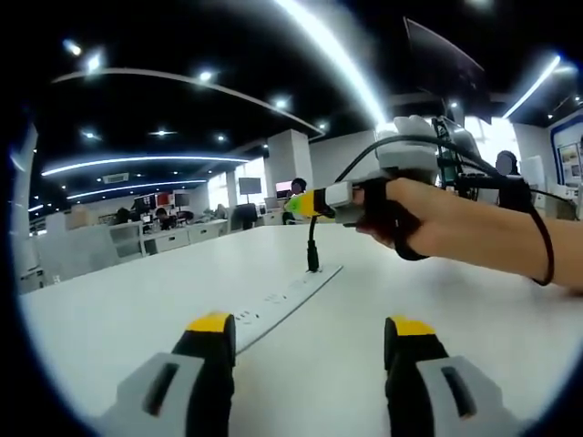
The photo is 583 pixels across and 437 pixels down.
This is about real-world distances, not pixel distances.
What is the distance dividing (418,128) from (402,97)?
3.830 m

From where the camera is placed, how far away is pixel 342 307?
179 millimetres

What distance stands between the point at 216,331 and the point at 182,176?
21.137 feet

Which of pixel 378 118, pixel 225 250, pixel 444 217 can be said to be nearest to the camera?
pixel 444 217

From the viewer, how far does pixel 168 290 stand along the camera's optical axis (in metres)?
0.238

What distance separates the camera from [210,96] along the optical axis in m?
2.371

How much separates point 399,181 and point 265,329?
0.181m

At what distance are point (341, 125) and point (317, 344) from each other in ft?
15.708

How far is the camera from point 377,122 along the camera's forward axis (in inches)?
155.94

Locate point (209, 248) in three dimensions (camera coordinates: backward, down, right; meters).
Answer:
(-0.544, 0.077, -0.299)

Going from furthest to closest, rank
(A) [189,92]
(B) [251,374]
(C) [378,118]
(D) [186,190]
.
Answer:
(D) [186,190] > (C) [378,118] > (A) [189,92] > (B) [251,374]

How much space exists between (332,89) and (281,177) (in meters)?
2.169

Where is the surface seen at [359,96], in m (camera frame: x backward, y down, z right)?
(-2.923, -2.387, 1.017)

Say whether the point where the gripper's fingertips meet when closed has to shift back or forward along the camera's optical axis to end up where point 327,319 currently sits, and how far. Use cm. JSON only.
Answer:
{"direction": "forward", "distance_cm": 3.7}

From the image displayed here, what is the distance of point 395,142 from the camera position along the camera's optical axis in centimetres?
16.9

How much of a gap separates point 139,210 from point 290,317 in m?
4.830

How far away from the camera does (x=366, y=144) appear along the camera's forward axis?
4.370 metres

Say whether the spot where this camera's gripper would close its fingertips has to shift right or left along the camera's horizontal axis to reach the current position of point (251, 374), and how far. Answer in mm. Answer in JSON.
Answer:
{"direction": "left", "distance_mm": 34}

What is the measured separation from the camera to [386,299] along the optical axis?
0.574 feet

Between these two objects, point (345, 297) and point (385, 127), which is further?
point (385, 127)

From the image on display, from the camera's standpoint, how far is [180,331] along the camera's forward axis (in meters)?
0.140

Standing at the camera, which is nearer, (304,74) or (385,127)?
(304,74)

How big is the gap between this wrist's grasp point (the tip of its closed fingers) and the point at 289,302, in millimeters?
84

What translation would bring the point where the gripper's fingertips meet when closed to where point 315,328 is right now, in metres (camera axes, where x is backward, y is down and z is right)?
(-0.026, 0.040, 0.012)

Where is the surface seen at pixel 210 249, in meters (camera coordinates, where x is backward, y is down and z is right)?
(-0.529, 0.077, -0.285)

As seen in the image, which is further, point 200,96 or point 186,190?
point 186,190

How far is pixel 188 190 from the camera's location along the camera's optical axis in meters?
5.451
